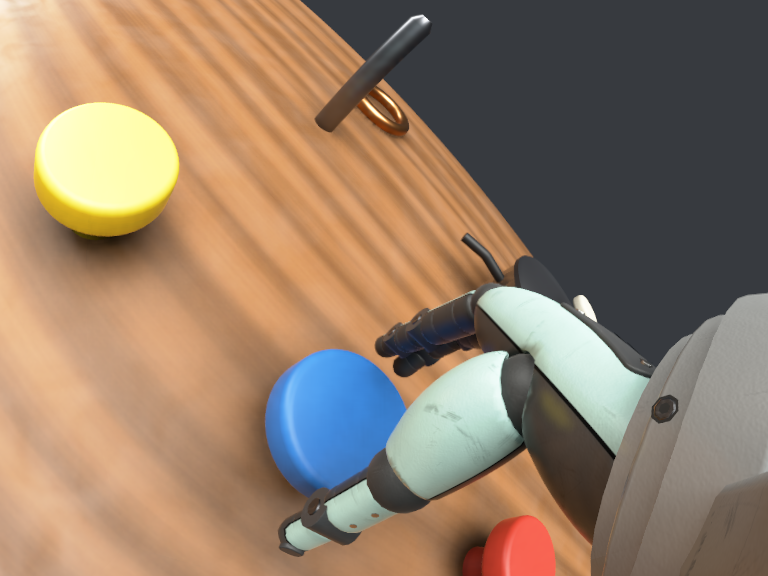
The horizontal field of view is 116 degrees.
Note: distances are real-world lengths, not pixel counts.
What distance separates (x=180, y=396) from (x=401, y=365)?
0.103 metres

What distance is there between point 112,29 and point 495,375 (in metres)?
0.341

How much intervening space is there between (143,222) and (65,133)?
0.052m

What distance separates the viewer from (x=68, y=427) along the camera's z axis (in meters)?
0.098

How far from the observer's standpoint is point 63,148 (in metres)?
0.101

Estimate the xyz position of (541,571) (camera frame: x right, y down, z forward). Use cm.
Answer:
(9.5, 17.1, 17.0)

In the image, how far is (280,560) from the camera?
12.7 centimetres

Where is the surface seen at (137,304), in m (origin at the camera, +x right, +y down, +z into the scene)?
(-0.107, 0.007, 0.142)

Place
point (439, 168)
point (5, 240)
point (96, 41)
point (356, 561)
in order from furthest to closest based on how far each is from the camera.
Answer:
point (439, 168) → point (96, 41) → point (356, 561) → point (5, 240)

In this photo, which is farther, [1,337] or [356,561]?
[356,561]

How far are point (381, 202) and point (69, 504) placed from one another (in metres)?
0.311

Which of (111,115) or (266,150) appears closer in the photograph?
(111,115)

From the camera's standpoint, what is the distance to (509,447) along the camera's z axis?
7.1 cm

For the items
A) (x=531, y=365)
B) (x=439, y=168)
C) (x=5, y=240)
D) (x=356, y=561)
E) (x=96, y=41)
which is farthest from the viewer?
(x=439, y=168)

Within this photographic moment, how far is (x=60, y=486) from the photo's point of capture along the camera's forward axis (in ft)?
0.279

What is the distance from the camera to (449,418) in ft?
0.246

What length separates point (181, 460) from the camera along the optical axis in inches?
4.89

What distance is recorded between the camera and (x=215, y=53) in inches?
10.62

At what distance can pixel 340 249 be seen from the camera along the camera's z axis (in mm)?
260

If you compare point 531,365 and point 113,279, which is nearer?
point 531,365

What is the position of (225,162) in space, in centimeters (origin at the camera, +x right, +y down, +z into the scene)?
(-10.2, -8.1, 22.1)

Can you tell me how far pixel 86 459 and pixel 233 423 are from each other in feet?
0.218

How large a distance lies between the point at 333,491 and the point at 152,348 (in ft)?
0.324
